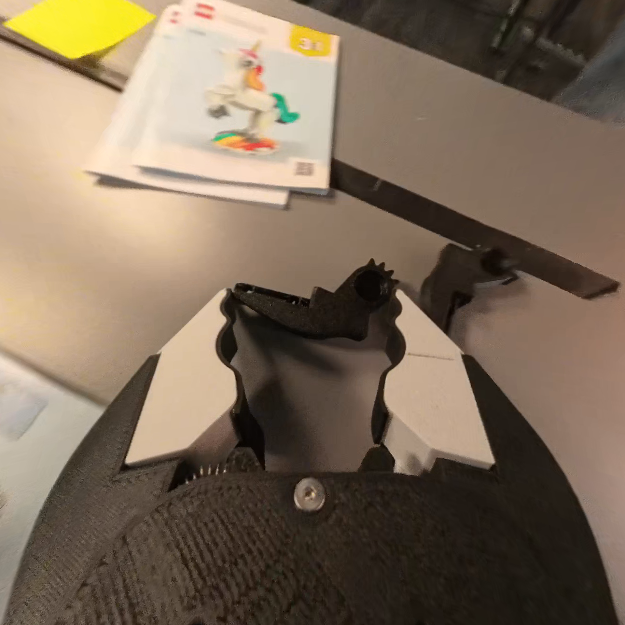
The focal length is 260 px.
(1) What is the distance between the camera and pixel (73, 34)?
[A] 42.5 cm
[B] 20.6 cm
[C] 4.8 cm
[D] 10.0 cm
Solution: [B]
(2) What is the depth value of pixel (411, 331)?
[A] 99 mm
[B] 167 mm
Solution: [A]
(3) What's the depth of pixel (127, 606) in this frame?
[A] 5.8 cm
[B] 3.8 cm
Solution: [B]
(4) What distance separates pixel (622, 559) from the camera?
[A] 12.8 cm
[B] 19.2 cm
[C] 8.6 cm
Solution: [A]
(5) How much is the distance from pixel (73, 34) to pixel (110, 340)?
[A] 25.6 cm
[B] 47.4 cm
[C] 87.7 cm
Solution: [A]
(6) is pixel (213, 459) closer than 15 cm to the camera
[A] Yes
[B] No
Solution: [A]
